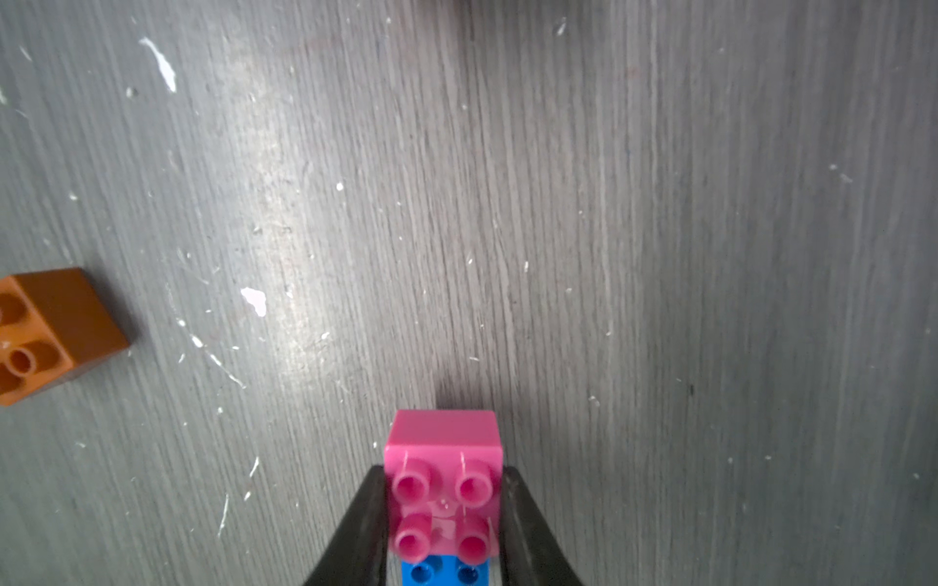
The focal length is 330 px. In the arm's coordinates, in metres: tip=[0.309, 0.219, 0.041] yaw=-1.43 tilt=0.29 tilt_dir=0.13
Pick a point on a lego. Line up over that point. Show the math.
Lego: pixel (444, 446)
Where the gripper would land: (458, 482)
Offset right in the picture ~ -0.004 m
Offset up in the picture ~ 0.016 m
Picture right, in the arm's axes = (cos(yaw), sin(yaw)) = (cos(-1.43), sin(-1.43)) = (0.140, -0.990)
Picture up, in the arm's axes = (-sin(yaw), cos(yaw)) = (0.990, 0.140)
Move = offset right * picture right + offset up * picture up = -0.004 * (0.140, -0.990) + 0.016 * (0.990, 0.140) = (0.015, 0.006) m
Target = tip + move = (0.309, 0.219) + (0.015, 0.006) = (0.324, 0.225) m
Length of the move = sqrt(0.015**2 + 0.006**2) = 0.016 m
Lined up before the move (within 0.02 m)? 0.016 < 0.02, so yes
